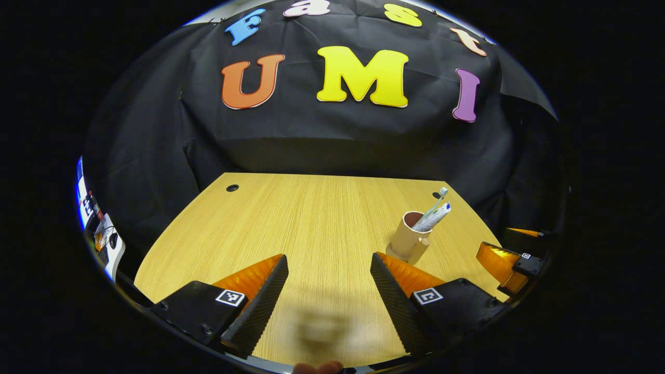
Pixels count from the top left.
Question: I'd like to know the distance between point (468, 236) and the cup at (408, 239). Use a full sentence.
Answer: The real-world distance between point (468, 236) and the cup at (408, 239) is approximately 30.3 centimeters.

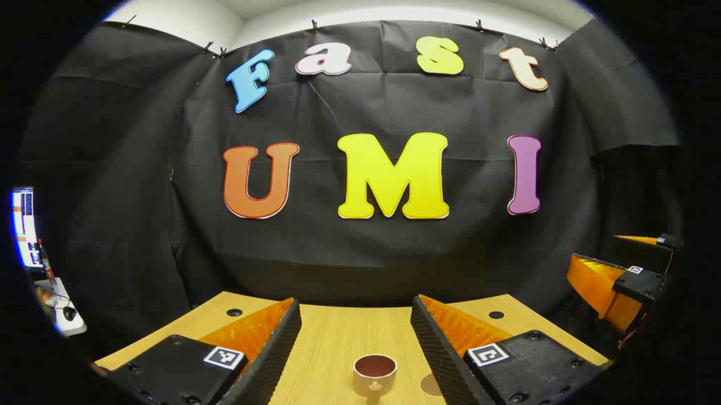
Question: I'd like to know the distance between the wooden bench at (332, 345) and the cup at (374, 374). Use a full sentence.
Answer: The real-world distance between the wooden bench at (332, 345) and the cup at (374, 374) is approximately 19.0 centimeters.

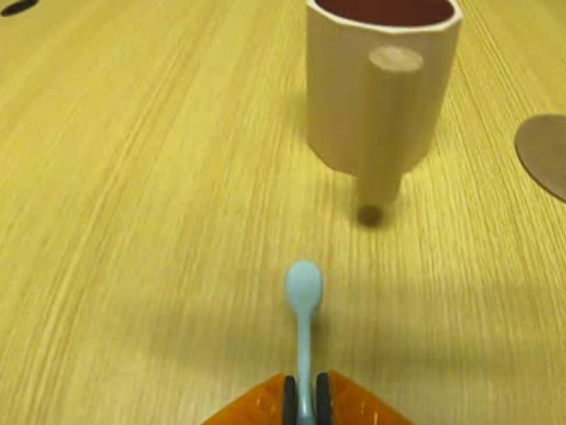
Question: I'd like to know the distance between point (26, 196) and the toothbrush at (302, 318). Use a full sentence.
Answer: The real-world distance between point (26, 196) and the toothbrush at (302, 318) is approximately 18.5 centimeters.

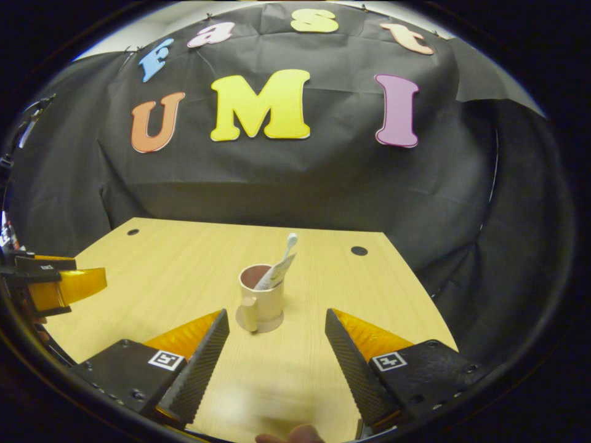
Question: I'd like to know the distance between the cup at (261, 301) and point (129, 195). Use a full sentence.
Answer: The real-world distance between the cup at (261, 301) and point (129, 195) is approximately 88.0 centimeters.

